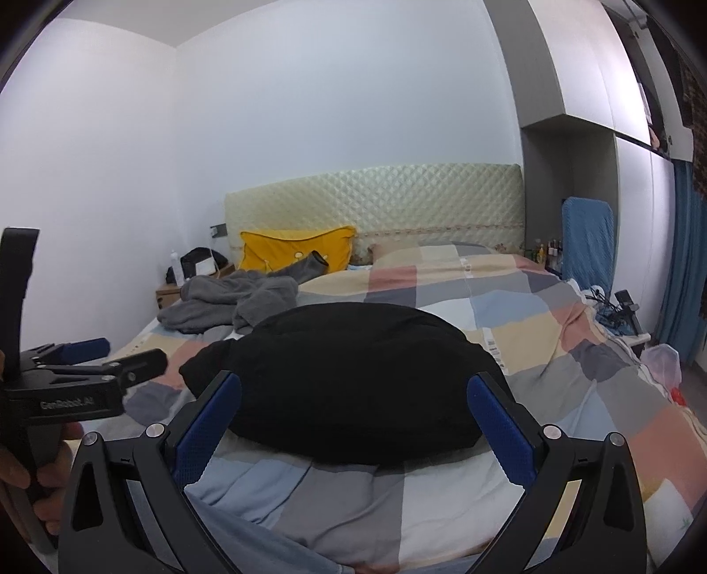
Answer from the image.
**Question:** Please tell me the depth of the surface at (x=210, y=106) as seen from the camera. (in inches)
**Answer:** Around 53.2 inches.

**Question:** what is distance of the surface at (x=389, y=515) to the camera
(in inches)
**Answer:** Around 10.4 inches.

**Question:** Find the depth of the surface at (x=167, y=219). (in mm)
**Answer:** Around 1524 millimetres.

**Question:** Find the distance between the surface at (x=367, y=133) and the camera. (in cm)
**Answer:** Around 131.6 centimetres.

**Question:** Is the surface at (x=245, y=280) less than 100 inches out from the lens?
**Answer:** Yes.

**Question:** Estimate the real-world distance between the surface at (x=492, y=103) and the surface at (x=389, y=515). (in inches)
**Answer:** Around 71.2 inches.

